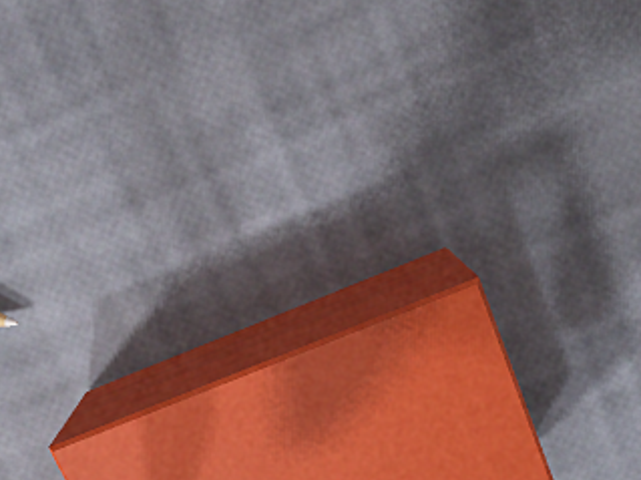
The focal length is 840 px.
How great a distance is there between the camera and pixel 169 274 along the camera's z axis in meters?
0.18

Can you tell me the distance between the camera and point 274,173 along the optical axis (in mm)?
177

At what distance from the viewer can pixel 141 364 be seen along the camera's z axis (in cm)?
18.3

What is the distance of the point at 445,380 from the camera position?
0.15 meters

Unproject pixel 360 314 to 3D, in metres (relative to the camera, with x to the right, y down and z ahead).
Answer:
(0.007, 0.014, 0.156)

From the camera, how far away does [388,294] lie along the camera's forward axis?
16.2 centimetres

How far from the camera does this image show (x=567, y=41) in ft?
0.58

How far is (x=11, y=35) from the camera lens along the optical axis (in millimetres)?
171

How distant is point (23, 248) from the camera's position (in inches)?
6.99
